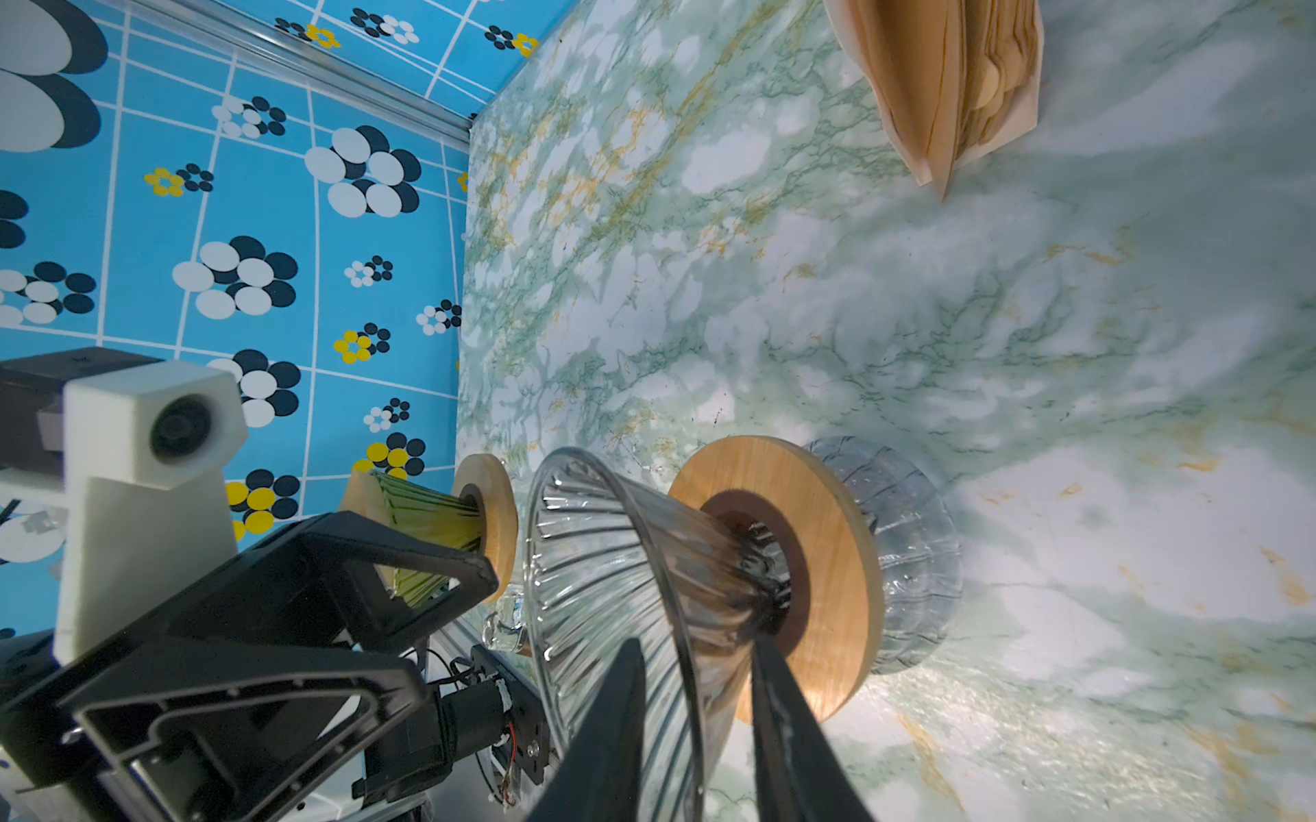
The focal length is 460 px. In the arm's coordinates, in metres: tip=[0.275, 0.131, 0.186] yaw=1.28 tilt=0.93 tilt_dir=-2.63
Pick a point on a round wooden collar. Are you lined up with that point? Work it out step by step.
Round wooden collar: pixel (747, 477)
Where the gripper would land if lowered vertically: (709, 653)
Offset right in the picture ≈ -0.038 m (measured in the arm's xy plane; from this camera angle, the point appears right of the landing spot)
Offset up in the picture ≈ 0.032 m
Picture right, in the arm's axes = (cos(yaw), sin(yaw)) = (cos(1.28), sin(1.28)) = (0.287, 0.958)
Picture up, in the arm's axes = (-sin(yaw), cos(yaw)) = (-0.958, 0.287)
Move = offset right × picture right + offset up × picture up = -0.038 × (0.287, 0.958) + 0.032 × (-0.958, 0.287) = (-0.042, -0.027) m
Target = tip + move = (0.275, 0.131) + (-0.042, -0.027) = (0.233, 0.104) m
Distance to move = √((-0.042)² + (-0.027)²) = 0.050 m
Lined up (within 0.02 m)? 0.050 ≥ 0.02, so no
